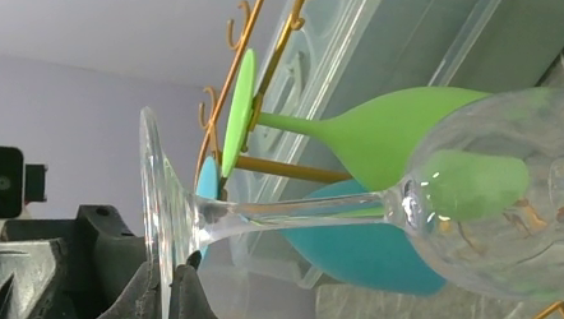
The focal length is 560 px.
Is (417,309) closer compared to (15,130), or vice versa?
(417,309)

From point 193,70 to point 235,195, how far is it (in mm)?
342

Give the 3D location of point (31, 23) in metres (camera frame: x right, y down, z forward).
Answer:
(-0.394, -0.216, 0.838)

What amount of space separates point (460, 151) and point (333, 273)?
0.757 ft

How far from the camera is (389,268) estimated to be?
37.7cm

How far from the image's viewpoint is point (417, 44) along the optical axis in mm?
540

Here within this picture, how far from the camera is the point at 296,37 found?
63.4 centimetres

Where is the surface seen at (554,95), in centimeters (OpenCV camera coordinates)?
(7.9, -1.8, 18.1)

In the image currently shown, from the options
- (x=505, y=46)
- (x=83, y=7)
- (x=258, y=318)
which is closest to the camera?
(x=505, y=46)

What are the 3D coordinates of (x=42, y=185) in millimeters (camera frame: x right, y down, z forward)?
(-139, 15, 306)

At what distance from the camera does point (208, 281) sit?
90.1 centimetres

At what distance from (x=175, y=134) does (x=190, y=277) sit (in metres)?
0.873

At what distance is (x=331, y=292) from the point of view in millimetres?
890

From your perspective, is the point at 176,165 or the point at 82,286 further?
the point at 176,165

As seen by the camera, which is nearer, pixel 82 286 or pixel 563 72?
pixel 82 286

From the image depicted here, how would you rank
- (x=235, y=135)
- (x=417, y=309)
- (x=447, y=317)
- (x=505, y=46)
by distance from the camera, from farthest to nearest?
(x=417, y=309) → (x=447, y=317) → (x=505, y=46) → (x=235, y=135)

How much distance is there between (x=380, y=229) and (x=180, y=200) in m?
0.239

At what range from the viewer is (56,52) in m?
0.907

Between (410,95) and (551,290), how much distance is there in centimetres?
17.8

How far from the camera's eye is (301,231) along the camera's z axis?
1.234 feet

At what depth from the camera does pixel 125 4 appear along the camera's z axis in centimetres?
81.7

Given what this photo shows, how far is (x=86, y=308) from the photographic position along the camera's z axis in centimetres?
25.0

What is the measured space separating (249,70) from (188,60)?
0.660 metres
